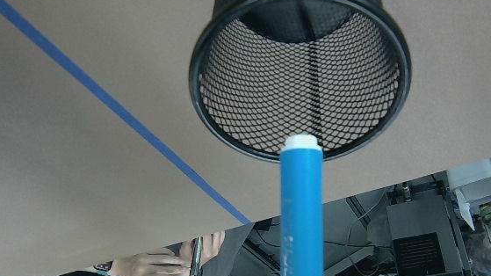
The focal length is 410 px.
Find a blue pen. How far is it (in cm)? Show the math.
Position in the image: (301, 267)
Endpoints: (280, 271), (322, 271)
Apparent size = 322 - 280 = 42 px
True size ≈ 1.4 cm
Depth = focal length * true size / apparent size = 410 * 1.4 / 42 = 13.7 cm
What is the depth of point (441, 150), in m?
0.340
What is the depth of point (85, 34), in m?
0.259
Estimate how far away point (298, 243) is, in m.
0.130
